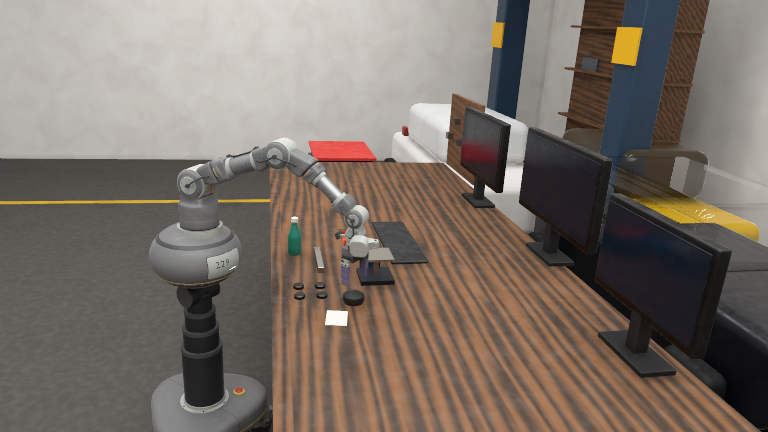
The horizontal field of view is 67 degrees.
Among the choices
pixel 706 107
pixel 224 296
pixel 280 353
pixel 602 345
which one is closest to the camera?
pixel 280 353

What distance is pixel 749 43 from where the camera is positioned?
453.9 centimetres

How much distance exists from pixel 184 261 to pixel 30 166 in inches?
227.94

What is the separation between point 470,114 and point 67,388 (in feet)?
8.413

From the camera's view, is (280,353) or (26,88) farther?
(26,88)

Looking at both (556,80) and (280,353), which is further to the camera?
(556,80)

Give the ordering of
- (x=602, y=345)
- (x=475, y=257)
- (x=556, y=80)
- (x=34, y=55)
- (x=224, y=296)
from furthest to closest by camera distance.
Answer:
1. (x=556, y=80)
2. (x=34, y=55)
3. (x=224, y=296)
4. (x=475, y=257)
5. (x=602, y=345)

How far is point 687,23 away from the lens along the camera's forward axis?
172.03 inches

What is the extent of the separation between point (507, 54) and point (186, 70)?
3.833m

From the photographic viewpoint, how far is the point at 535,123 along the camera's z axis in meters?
8.111

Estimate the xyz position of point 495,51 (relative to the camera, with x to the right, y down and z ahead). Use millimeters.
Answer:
(1195, -1762, 6174)

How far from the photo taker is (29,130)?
6.917 m

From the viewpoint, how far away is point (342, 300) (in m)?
2.067

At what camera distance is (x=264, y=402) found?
2.463 m

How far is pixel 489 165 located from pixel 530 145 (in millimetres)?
393

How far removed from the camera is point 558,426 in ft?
4.824

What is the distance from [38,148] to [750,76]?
7.503m

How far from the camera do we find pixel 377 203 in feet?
10.445

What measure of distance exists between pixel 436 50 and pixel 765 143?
4154mm

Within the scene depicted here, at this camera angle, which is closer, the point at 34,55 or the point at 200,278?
the point at 200,278

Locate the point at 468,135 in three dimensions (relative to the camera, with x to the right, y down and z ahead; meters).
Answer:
(0.493, -0.469, 3.360)

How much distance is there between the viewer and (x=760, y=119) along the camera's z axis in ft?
14.588

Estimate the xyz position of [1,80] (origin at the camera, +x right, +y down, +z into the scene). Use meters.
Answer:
(-4.439, -1.573, 6.689)
